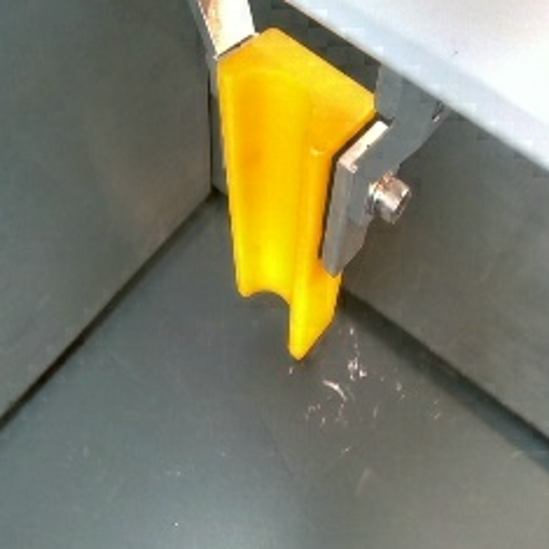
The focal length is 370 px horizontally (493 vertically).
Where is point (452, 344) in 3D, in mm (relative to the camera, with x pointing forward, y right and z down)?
(193, 93, 27)

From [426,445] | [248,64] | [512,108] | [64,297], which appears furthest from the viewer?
[64,297]

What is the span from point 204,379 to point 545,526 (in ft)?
0.564

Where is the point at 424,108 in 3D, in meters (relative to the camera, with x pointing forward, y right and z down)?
(0.092, 0.037, -0.031)

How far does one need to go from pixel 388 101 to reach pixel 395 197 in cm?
2.1

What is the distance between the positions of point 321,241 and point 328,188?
0.068 feet

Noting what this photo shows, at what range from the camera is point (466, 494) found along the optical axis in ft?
0.576

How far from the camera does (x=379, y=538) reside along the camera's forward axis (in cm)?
16.8

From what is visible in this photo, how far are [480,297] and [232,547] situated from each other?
15.2cm

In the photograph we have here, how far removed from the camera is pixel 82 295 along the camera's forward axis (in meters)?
0.214

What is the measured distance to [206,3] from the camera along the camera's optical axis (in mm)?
121

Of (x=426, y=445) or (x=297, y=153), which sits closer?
(x=297, y=153)

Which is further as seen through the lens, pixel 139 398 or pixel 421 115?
pixel 139 398

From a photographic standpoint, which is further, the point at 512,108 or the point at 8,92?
the point at 8,92

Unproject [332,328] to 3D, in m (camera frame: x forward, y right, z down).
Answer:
(0.219, 0.035, 0.024)

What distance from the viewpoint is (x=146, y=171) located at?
0.237 m

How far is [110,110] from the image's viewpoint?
224mm

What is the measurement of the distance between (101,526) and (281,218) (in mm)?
140

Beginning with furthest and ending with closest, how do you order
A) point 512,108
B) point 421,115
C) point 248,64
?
point 248,64, point 421,115, point 512,108

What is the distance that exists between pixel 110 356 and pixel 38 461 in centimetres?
5.3

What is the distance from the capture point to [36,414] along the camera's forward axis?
199 mm

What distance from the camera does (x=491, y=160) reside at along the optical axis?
0.184m

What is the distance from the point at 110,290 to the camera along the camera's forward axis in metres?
0.223
